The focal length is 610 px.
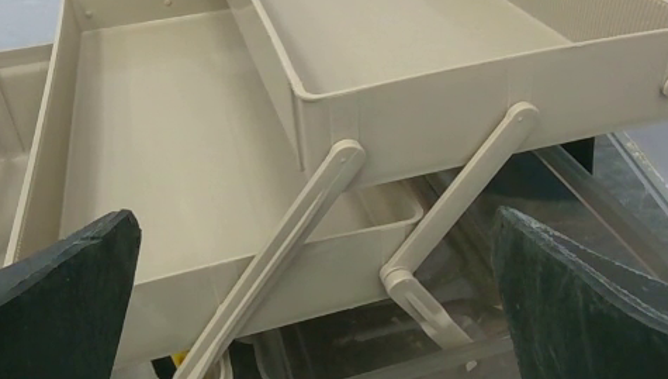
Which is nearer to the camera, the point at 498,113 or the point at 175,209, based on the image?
the point at 498,113

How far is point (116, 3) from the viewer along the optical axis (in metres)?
0.511

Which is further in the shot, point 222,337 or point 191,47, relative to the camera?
point 191,47

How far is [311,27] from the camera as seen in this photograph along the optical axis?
0.356 metres

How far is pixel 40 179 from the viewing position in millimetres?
294

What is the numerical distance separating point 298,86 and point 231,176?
15.0 cm

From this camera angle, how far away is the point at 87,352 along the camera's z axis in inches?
4.65

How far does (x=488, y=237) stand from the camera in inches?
18.61

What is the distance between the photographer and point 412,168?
0.745 ft

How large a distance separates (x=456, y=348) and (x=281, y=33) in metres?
0.197

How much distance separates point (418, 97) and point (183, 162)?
188mm

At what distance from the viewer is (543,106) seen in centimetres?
23.0

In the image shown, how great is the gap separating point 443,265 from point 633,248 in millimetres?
144

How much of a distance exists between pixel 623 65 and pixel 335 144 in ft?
0.379

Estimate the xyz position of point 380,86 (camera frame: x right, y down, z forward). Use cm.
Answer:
(1.6, -3.5, 20.3)

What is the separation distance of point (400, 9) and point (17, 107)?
39.4cm

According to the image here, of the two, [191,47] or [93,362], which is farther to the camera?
[191,47]

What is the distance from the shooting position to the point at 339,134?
0.685 feet

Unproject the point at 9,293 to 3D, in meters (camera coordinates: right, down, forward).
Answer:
(-0.049, 0.016, 0.092)

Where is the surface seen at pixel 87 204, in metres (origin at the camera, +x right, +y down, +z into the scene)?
(-0.134, 0.008, 0.327)

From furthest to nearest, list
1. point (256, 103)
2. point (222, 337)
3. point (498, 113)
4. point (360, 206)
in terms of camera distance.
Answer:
1. point (256, 103)
2. point (360, 206)
3. point (222, 337)
4. point (498, 113)

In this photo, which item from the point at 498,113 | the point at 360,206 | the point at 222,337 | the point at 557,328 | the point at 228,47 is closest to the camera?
the point at 557,328

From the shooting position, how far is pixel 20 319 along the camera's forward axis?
9.2 centimetres
